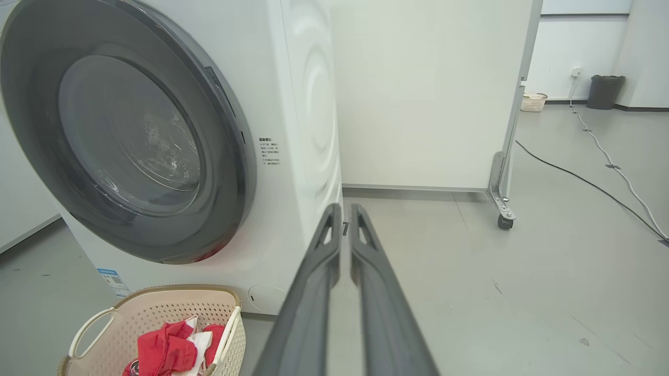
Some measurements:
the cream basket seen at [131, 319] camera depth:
0.534 m.
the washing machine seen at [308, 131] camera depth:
0.474 m.
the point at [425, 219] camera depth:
0.963 m.
